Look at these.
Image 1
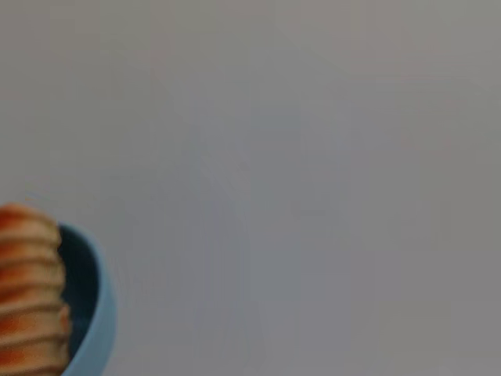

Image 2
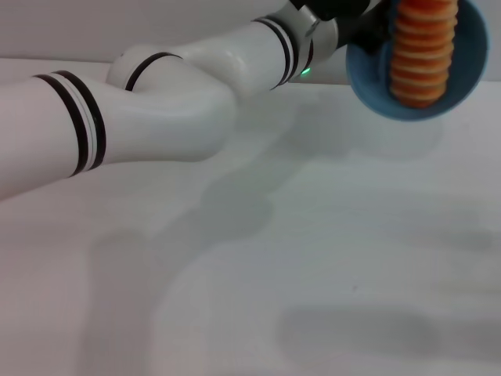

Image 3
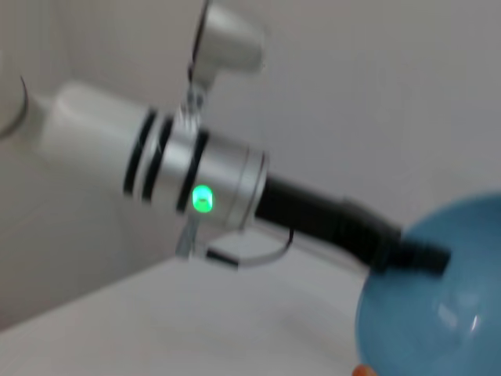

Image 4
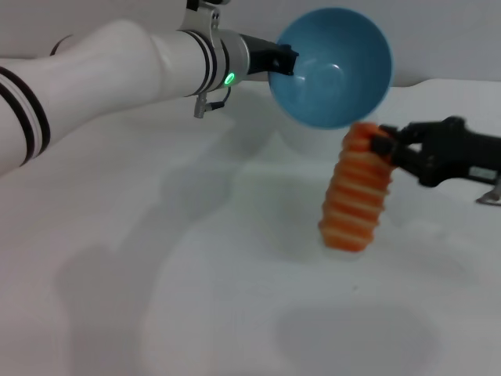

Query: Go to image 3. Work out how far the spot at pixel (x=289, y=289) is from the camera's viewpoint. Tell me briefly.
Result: Estimated at 60.7 centimeters.
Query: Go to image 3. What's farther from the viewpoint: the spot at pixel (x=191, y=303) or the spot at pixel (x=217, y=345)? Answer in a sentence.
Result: I'd go with the spot at pixel (x=191, y=303).
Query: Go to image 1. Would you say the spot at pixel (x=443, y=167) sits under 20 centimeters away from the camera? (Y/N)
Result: N
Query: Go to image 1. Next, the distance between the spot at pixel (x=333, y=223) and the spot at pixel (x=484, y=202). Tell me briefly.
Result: Looks like 15.0 centimeters.
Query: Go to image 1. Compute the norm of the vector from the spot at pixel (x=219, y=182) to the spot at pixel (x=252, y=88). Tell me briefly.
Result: 10.9 centimeters
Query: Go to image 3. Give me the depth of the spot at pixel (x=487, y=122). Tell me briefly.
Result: About 44.4 centimeters from the camera.
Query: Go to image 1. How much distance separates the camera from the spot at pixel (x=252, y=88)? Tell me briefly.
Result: 50.9 centimeters or so.
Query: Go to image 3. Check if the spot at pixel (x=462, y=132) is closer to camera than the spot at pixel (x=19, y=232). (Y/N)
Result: Y
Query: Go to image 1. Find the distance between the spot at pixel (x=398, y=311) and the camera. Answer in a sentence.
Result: I'd say 46.4 centimeters.
